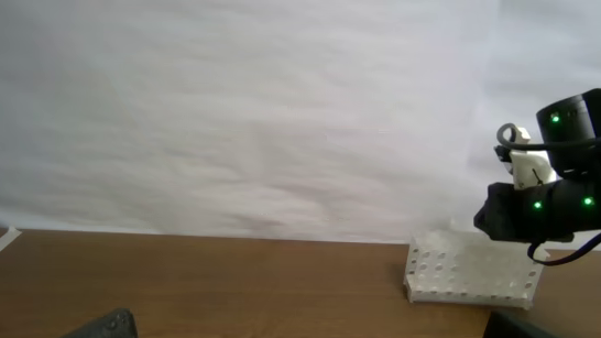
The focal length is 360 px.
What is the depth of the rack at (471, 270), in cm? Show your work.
Real size: about 18.8 cm
Opposite edges: (405, 264), (541, 273)
Size in pixels = sqrt((541 - 405)^2 + (273 - 264)^2) = 136 px
Depth = focal length * real size / size in pixels = 360 * 18.8 / 136 = 49.8 cm
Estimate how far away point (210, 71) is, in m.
0.57
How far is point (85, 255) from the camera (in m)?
0.59
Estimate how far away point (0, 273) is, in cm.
53.6
